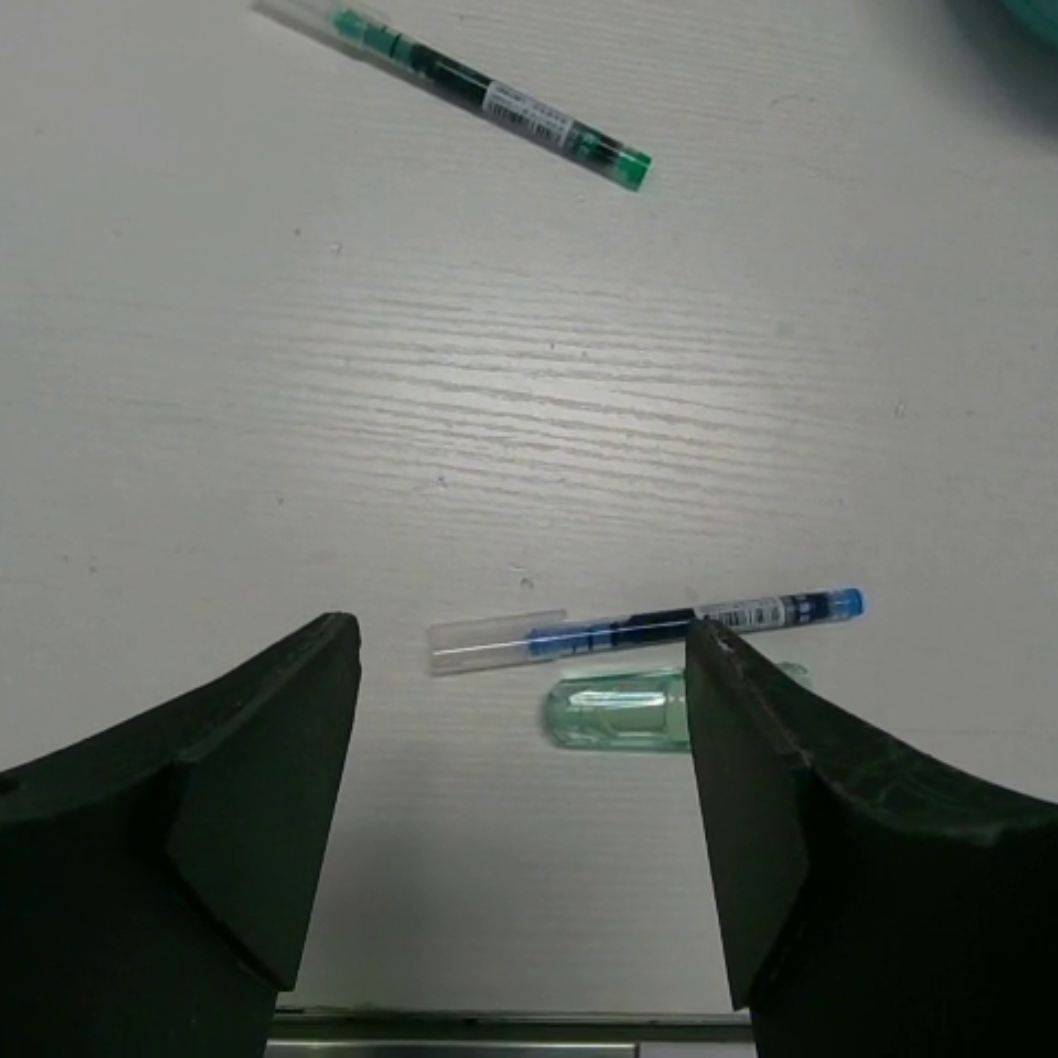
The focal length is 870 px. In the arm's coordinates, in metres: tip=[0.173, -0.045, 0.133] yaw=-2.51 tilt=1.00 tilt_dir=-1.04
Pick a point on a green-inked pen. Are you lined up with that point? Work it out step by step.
Green-inked pen: pixel (545, 126)
Going straight down, the gripper lands at: (472, 634)
Gap right in the picture ≈ 0.021 m
Gap up in the picture ≈ 0.166 m
Picture right, in the arm's axes = (cos(yaw), sin(yaw)) = (cos(-2.51), sin(-2.51)) = (-0.807, -0.590)
Picture up, in the arm's axes = (-sin(yaw), cos(yaw)) = (0.590, -0.807)
Move = gap right * picture right + gap up * picture up = 0.021 * (-0.807, -0.590) + 0.166 * (0.590, -0.807) = (0.081, -0.146) m
New position = tip + move = (0.173, -0.045) + (0.081, -0.146) = (0.254, -0.191) m
Distance to move = sqrt(0.081^2 + (-0.146)^2) = 0.167 m
Lined up (within 0.02 m)? 0.167 >= 0.02, so no
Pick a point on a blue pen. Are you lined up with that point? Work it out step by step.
Blue pen: pixel (534, 638)
Going straight down, the gripper lands at: (472, 634)
Gap right in the picture ≈ 0.019 m
Gap up in the picture ≈ -0.001 m
Picture right, in the arm's axes = (cos(yaw), sin(yaw)) = (cos(-2.51), sin(-2.51)) = (-0.807, -0.590)
Picture up, in the arm's axes = (-sin(yaw), cos(yaw)) = (0.590, -0.807)
Move = gap right * picture right + gap up * picture up = 0.019 * (-0.807, -0.590) + (-0.001) * (0.590, -0.807) = (-0.016, -0.010) m
New position = tip + move = (0.173, -0.045) + (-0.016, -0.010) = (0.157, -0.055) m
Distance to move = sqrt((-0.016)^2 + (-0.010)^2) = 0.019 m
Lined up (within 0.02 m)? 0.019 < 0.02, so yes
